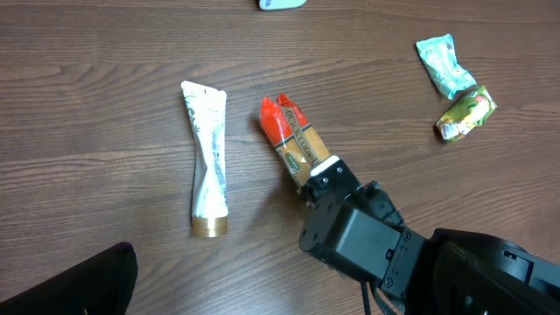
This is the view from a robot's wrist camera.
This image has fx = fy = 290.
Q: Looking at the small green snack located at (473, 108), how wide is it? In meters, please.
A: Probably around 0.061 meters.
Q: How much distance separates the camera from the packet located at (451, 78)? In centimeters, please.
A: Looks like 55.1 centimeters.
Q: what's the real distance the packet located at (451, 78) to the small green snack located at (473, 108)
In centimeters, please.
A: Roughly 7.1 centimeters.
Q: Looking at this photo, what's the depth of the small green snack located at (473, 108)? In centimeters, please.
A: Looks like 53.7 centimeters.
